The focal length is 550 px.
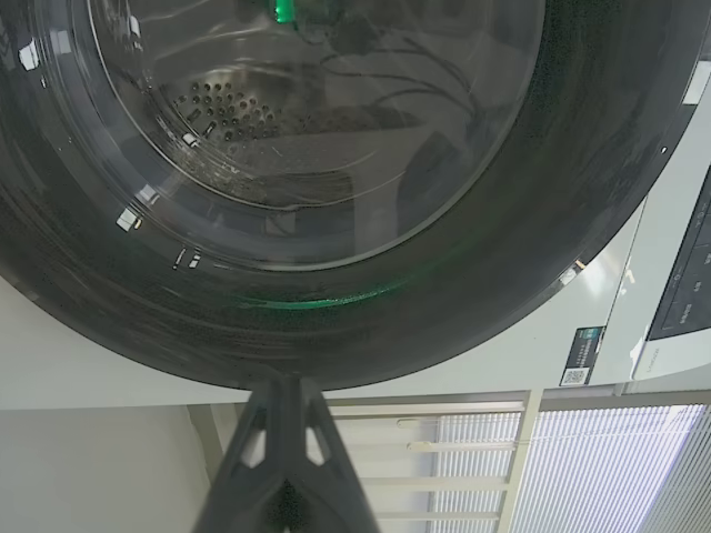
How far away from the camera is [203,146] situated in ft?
1.304

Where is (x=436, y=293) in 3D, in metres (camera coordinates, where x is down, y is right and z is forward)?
(0.020, 0.055, 0.386)

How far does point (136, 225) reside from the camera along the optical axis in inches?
14.63

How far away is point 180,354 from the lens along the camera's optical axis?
392 millimetres

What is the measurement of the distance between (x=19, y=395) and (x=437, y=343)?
38.9 centimetres

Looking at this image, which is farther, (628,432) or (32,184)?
(628,432)

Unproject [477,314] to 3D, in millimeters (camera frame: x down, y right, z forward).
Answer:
(35, 84, 390)

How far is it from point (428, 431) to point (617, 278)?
1.450 meters

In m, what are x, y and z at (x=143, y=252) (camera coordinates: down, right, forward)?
(-0.010, -0.150, 0.371)

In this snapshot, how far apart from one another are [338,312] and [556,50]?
0.211 meters

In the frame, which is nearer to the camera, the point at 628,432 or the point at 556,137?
the point at 556,137

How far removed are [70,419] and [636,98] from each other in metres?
0.924

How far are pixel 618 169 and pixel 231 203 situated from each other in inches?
10.06

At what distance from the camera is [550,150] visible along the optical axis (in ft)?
1.148

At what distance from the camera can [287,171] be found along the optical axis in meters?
0.404

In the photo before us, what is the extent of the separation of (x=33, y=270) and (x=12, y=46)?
0.475ft

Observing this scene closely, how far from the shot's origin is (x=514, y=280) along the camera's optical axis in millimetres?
380

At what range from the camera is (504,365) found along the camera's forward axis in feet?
1.542

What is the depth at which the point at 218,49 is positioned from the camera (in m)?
0.373

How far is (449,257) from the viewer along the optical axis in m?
0.379

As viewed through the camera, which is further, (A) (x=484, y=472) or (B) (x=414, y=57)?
(A) (x=484, y=472)
